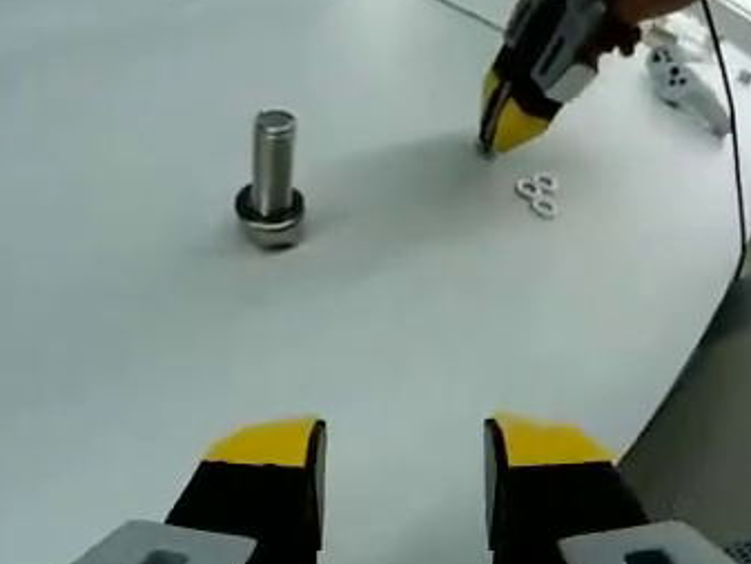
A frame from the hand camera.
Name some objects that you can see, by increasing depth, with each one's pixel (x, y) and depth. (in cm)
- metal bolt: [270, 210]; 22.6 cm
- white game controller: [674, 81]; 55.4 cm

